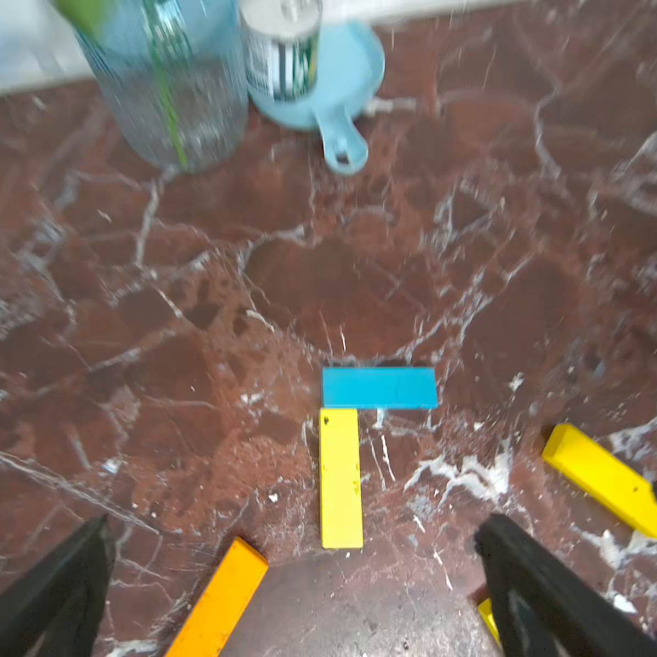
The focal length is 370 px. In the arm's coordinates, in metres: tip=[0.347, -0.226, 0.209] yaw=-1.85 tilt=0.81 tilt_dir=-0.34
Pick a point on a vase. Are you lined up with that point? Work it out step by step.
Vase: at (172, 85)
Spot straight below the gripper: (281, 490)
Offset right in the picture ~ -0.089 m
Offset up in the picture ~ 0.276 m
Picture right, in the arm's axes = (cos(yaw), sin(yaw)) = (cos(-1.85), sin(-1.85)) = (-0.276, -0.961)
Picture up, in the arm's axes = (-sin(yaw), cos(yaw)) = (0.961, -0.276)
Move = offset right * picture right + offset up * picture up = -0.089 * (-0.276, -0.961) + 0.276 * (0.961, -0.276) = (0.290, 0.009) m
New position = tip + move = (0.347, -0.226) + (0.290, 0.009) = (0.637, -0.217) m
Distance to move = sqrt(0.290**2 + 0.009**2) = 0.290 m
Lined up (within 0.02 m)? 0.290 >= 0.02, so no
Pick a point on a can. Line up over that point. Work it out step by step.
Can: at (280, 51)
Spot straight below the gripper: (281, 490)
Offset right in the picture ~ -0.006 m
Offset up in the picture ~ 0.341 m
Picture right, in the arm's axes = (cos(yaw), sin(yaw)) = (cos(-1.85), sin(-1.85)) = (-0.276, -0.961)
Picture up, in the arm's axes = (-sin(yaw), cos(yaw)) = (0.961, -0.276)
Move = offset right * picture right + offset up * picture up = -0.006 * (-0.276, -0.961) + 0.341 * (0.961, -0.276) = (0.329, -0.088) m
New position = tip + move = (0.347, -0.226) + (0.329, -0.088) = (0.676, -0.314) m
Distance to move = sqrt(0.329**2 + (-0.088)**2) = 0.341 m
Lined up to begin with (within 0.02 m)? 0.341 >= 0.02, so no
